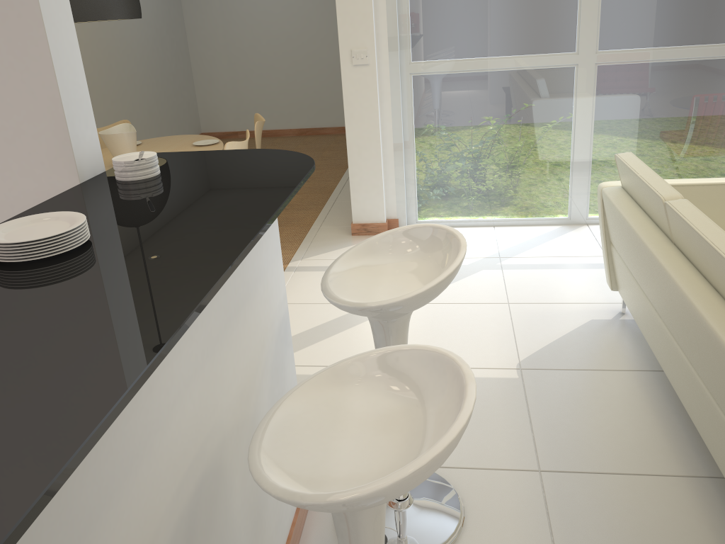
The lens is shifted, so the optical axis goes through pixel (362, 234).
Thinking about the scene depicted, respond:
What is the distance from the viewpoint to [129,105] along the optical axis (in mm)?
7159

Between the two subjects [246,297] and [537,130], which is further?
[537,130]

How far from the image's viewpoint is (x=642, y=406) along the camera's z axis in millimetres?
2674

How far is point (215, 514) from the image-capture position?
56.1 inches

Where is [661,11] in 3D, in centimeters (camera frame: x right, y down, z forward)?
(202, -151, 423)

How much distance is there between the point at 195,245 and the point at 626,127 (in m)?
3.96

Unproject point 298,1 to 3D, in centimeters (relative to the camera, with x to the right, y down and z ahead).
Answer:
(-86, -313, 839)

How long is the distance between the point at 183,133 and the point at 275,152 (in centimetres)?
680

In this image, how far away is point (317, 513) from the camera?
2228 mm

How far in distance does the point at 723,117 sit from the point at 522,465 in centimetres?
327

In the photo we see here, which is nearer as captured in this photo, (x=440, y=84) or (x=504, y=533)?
(x=504, y=533)

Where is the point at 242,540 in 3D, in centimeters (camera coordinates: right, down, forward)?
(-31, 78, 160)

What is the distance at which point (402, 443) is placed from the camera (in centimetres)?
119

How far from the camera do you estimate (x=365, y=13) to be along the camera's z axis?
14.2 feet

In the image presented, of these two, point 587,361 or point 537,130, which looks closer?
point 587,361

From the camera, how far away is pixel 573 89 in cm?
448

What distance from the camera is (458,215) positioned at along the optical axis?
194 inches

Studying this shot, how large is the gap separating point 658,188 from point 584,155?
220cm

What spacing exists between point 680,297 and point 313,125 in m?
7.30

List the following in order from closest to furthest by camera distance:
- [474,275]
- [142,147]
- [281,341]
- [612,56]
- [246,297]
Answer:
[246,297] → [281,341] → [474,275] → [612,56] → [142,147]

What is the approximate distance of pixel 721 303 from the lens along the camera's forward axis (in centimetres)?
194

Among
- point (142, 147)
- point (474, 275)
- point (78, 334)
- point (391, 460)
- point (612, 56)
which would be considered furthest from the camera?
point (142, 147)

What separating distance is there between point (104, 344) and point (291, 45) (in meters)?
8.13
